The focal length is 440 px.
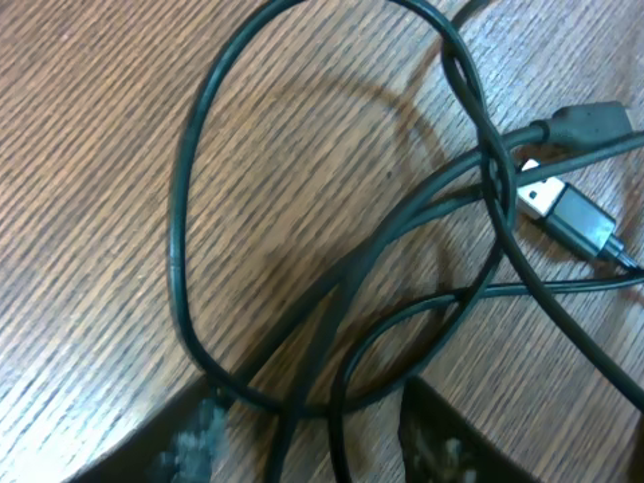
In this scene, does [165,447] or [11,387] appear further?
[11,387]

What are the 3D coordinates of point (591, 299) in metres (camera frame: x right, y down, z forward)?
(0.076, 0.016, 0.122)

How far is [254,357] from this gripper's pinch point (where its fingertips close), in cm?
2.0

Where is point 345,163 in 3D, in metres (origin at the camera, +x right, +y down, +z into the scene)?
(0.006, -0.021, 0.118)

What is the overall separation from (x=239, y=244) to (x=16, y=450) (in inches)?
2.79

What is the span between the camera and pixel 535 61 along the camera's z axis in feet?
0.420

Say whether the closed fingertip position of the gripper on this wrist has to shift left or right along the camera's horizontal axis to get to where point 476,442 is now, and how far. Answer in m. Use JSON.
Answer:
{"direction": "right", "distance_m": 0.025}

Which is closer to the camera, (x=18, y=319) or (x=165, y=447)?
(x=165, y=447)

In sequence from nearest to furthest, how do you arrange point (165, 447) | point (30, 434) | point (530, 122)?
point (165, 447) < point (30, 434) < point (530, 122)

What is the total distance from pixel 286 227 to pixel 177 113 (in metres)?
0.041

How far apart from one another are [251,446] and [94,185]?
7.6 cm

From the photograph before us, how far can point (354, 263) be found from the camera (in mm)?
112

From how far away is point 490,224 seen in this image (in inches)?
4.76

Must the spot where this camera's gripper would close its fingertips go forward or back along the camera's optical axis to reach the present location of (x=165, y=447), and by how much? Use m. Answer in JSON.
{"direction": "back", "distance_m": 0.034}

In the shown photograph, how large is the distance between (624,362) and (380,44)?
11.2cm

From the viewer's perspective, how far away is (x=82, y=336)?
10.5 cm

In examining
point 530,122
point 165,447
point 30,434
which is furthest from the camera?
point 530,122

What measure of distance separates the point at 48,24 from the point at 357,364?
0.391 feet

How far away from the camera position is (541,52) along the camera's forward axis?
129 mm

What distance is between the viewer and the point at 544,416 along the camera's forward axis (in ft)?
0.384

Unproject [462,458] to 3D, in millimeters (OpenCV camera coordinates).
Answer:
(20, 30, 61)

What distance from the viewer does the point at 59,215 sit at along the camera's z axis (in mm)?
107

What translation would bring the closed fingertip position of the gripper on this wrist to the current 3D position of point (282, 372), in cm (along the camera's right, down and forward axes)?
(-0.8, -0.1, 1.4)

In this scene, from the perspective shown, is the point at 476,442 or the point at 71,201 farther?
the point at 71,201

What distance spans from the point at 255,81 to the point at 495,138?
0.065 meters

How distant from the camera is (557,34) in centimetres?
13.0

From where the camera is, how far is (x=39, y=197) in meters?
0.107
